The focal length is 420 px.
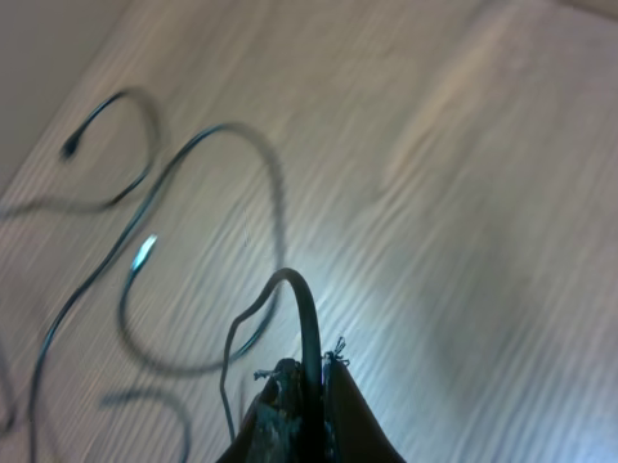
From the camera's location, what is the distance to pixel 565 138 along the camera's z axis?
37.7 centimetres

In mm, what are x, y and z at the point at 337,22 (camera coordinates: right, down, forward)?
(32, -226, 447)

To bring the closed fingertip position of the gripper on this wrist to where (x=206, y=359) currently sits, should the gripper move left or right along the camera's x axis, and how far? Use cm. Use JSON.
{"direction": "left", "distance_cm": 9.9}

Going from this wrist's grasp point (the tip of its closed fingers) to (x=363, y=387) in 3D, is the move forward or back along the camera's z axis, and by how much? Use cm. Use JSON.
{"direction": "forward", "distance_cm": 27.0}

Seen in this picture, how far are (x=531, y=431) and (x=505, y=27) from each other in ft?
1.240

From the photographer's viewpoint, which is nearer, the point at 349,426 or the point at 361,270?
the point at 349,426

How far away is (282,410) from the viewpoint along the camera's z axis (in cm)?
6.8

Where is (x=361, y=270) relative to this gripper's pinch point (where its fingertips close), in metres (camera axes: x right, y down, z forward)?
(0.046, 0.002, 0.292)

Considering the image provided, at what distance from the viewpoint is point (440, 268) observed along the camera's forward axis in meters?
0.374

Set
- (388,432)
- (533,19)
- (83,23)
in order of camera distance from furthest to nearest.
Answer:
(83,23) → (533,19) → (388,432)

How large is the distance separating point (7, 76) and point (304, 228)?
0.337 metres

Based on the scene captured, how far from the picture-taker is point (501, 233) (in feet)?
1.217

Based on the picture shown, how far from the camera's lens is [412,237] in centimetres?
38.5

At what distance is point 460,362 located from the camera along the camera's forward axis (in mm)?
355

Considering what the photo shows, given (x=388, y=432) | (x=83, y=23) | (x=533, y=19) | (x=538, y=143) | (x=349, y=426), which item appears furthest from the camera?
(x=83, y=23)

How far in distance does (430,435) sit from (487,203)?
0.209 m

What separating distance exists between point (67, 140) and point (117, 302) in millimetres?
198

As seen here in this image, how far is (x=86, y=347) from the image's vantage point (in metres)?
0.421

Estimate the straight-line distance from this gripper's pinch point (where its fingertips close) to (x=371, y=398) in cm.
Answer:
29.4

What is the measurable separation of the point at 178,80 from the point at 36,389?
35.2 cm

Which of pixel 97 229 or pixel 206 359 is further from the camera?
pixel 97 229

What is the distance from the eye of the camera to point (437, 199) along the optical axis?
1.272 ft

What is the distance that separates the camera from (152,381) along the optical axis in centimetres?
40.1

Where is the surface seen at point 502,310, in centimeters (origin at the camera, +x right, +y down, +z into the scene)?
(16.9, 6.9, 35.7)

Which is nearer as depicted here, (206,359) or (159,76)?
(206,359)

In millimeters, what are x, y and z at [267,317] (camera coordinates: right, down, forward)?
(-39, 80, 394)

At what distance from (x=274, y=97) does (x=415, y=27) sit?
0.535 feet
